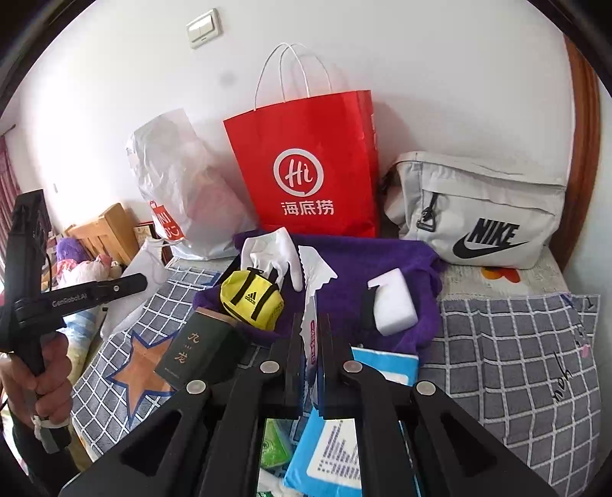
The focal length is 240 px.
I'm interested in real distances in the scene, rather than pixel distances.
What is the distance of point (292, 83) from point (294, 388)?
477mm

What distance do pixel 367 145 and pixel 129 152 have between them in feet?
1.397

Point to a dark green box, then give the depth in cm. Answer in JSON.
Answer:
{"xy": [199, 356], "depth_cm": 24.4}

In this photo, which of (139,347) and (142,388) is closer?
(142,388)

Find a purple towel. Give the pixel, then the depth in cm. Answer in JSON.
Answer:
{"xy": [363, 260], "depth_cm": 38.9}

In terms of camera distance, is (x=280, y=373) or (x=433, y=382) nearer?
(x=280, y=373)

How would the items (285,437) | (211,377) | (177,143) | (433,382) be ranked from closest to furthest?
(285,437), (433,382), (211,377), (177,143)

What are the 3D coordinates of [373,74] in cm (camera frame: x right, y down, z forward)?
(11.1, -33.1, 31.2)

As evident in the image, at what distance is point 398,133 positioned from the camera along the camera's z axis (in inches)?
14.70

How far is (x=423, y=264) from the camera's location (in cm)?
31.2

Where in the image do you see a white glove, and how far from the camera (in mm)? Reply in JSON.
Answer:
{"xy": [268, 249], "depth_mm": 404}

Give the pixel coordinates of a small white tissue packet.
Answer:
(312, 291)

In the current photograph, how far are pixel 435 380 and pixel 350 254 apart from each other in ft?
0.812

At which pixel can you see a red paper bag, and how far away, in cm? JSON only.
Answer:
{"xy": [306, 164], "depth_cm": 34.6}

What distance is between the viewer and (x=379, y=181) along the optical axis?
39.9cm

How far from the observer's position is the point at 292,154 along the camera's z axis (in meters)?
0.340

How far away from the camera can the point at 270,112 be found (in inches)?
11.92

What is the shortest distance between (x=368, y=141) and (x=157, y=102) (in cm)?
57.7

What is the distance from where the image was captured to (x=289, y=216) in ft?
1.405

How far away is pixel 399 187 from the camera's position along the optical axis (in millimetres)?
369

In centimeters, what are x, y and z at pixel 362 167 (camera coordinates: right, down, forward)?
(7.6, -13.7, 32.4)

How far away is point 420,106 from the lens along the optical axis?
32.6cm

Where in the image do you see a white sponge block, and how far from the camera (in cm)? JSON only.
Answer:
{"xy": [394, 302], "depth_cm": 27.3}
